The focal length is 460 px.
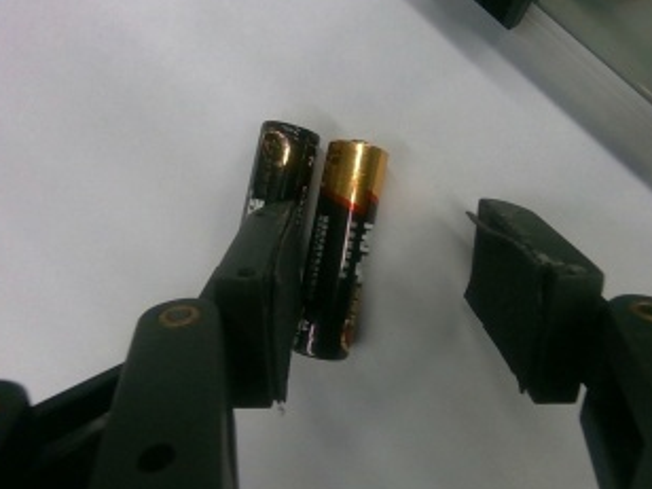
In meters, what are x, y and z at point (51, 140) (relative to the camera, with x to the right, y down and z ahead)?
(-0.075, -0.028, 0.130)

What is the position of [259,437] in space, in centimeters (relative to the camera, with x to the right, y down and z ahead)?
(-1.7, 5.0, 12.0)

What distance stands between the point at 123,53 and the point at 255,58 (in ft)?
0.120

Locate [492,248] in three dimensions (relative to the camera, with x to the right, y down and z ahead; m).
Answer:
(0.031, 0.001, 0.084)

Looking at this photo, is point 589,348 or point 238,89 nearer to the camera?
point 589,348

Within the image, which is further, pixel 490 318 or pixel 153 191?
pixel 153 191

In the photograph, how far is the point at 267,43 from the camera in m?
0.118

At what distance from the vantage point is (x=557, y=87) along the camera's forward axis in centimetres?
10.6

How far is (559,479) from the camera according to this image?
107 millimetres

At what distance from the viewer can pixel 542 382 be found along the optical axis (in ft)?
0.235

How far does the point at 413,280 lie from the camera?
11.3cm

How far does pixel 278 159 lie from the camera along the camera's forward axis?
0.105 metres

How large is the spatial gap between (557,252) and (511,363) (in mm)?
21

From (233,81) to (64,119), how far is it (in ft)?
0.160

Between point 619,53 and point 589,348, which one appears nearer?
point 589,348

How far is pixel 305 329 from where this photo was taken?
98mm

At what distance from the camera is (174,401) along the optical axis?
56 millimetres

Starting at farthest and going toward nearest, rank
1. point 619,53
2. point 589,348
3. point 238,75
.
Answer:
point 238,75, point 619,53, point 589,348

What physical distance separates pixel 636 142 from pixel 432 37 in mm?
54

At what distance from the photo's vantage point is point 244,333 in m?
0.073

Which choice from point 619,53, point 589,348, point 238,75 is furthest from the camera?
point 238,75

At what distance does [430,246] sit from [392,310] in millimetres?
18
